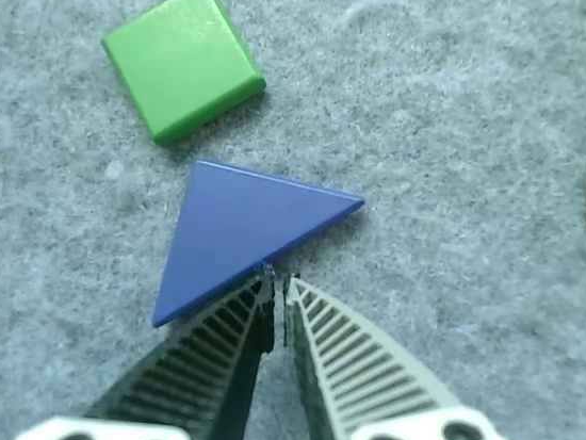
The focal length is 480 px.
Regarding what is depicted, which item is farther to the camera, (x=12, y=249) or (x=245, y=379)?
(x=12, y=249)

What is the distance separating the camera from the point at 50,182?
0.14 metres

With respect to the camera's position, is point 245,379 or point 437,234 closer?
point 245,379

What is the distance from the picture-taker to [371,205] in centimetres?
13.4

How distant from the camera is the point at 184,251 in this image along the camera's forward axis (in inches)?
5.06

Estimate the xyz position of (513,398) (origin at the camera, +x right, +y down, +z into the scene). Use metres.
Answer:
(0.057, 0.046, 0.125)

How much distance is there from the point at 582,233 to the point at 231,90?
3.99 inches

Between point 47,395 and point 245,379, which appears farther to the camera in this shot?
point 47,395

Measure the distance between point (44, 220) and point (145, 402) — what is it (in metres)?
0.08

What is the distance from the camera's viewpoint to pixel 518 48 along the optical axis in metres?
0.13

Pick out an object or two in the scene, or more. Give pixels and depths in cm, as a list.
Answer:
- dark blue triangle (242, 229): 12.7 cm
- green square (182, 58): 13.4 cm

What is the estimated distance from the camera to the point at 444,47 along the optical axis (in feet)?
0.44

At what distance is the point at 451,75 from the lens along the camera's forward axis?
134mm

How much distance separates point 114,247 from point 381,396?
0.298 ft

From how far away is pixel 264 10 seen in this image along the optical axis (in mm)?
142

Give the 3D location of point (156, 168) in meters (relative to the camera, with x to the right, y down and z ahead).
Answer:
(-0.040, -0.015, 0.141)

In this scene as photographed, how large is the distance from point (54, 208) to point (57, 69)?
0.04 m

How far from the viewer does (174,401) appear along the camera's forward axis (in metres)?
0.09
